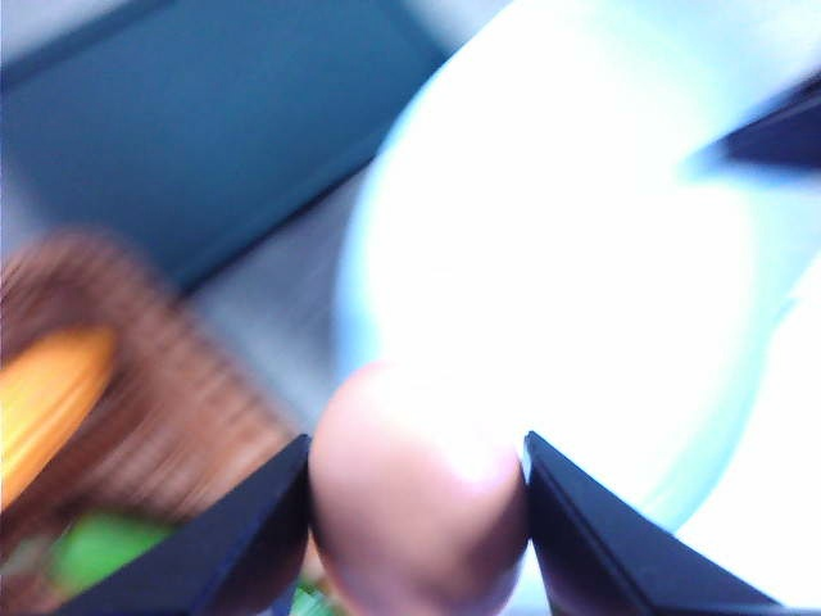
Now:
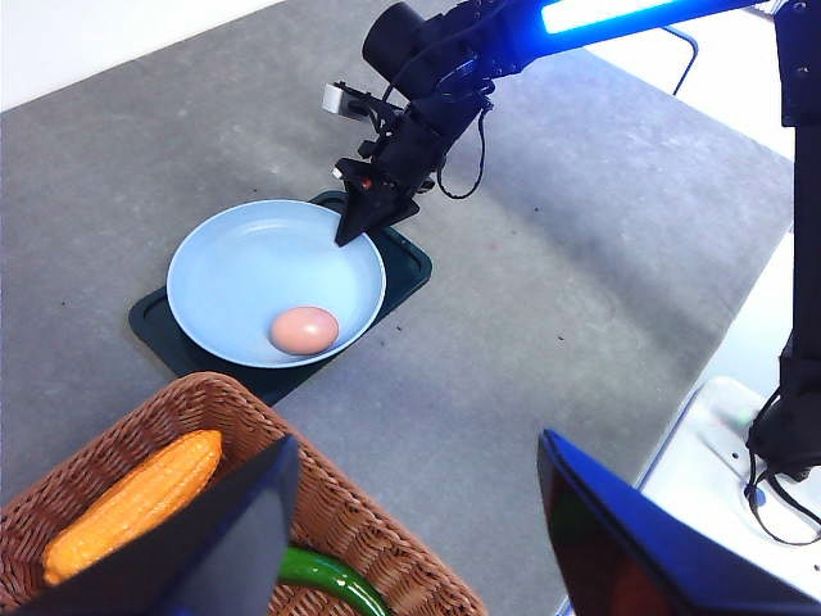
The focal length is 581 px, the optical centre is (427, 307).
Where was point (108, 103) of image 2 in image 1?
out of view
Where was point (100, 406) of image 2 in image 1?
out of view
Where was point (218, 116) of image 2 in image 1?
out of view
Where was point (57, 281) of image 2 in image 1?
out of view
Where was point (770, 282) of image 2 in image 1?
out of view
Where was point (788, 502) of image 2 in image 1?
out of view
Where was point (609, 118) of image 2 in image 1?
out of view
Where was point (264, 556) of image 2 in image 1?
on the gripper
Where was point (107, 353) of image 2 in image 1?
out of view
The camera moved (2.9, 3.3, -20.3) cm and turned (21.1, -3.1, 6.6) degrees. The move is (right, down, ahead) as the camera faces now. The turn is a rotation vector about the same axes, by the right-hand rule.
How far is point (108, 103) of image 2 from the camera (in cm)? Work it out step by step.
Match in image 1: out of view, so can't triangulate
Depth by eye ≈ 72.7 cm
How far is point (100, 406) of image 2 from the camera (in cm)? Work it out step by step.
Match in image 1: out of view, so can't triangulate
Depth by eye ≈ 49.5 cm
